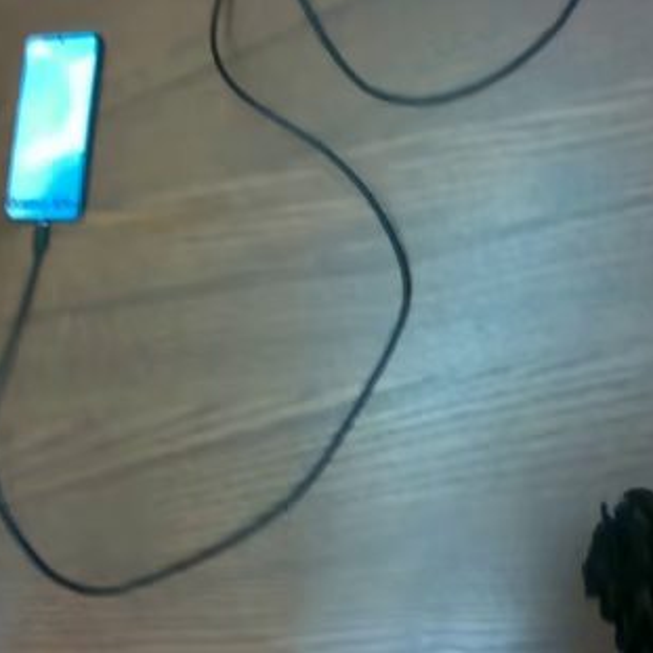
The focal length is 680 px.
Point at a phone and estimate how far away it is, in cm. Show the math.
Pixel: (61, 57)
Endpoints: (42, 222), (66, 34)
Size in pixels = √((66 − 42)² + (222 − 34)²) = 190 px
Real size ≈ 16.0 cm
Depth = focal length × real size / size in pixels = 680 × 16.0 / 190 = 57.3 cm
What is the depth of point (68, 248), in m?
0.55
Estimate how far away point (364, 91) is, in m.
0.49
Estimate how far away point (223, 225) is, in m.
0.51
